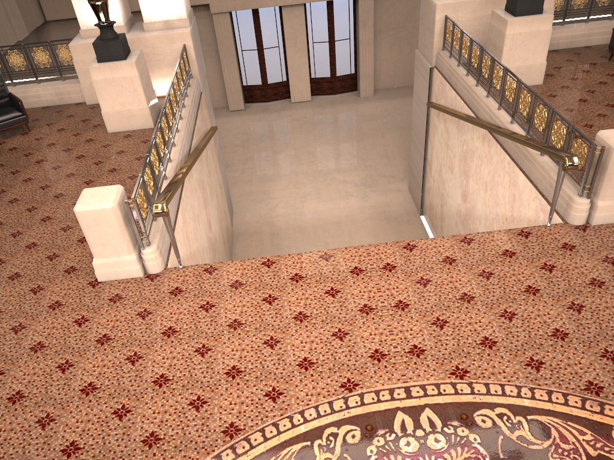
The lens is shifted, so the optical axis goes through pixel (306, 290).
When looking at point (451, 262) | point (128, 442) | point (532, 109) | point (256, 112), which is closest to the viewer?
point (128, 442)

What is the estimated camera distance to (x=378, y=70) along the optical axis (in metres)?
16.2

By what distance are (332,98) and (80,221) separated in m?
13.0

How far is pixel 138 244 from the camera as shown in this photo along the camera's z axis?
519cm

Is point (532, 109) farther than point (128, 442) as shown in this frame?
Yes

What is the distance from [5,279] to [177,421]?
2.80 metres

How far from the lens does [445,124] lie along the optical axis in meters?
8.74

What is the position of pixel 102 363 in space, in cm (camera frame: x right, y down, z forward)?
(-167, 60, 431)

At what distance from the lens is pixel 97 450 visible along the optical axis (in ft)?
12.1

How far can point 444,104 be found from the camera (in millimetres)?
8680

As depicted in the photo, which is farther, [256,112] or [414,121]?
[256,112]

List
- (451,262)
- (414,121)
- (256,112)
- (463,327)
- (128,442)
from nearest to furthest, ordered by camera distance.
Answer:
(128,442), (463,327), (451,262), (414,121), (256,112)

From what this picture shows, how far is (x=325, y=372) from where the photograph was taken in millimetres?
4054

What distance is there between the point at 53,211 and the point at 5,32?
28.8ft

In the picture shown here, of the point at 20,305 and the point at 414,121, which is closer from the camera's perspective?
the point at 20,305

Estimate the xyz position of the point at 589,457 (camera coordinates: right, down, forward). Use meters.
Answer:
(1.79, 1.06, 3.35)

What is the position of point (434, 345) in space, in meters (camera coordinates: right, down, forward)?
(1.01, 0.44, 4.17)

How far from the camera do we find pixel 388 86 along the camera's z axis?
54.2ft

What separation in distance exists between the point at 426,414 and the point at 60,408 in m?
2.72

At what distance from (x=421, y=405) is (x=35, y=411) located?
2.87 metres

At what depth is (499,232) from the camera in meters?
5.24

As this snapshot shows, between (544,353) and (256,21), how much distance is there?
13875 mm

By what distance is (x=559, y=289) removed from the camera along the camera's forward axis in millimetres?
4542
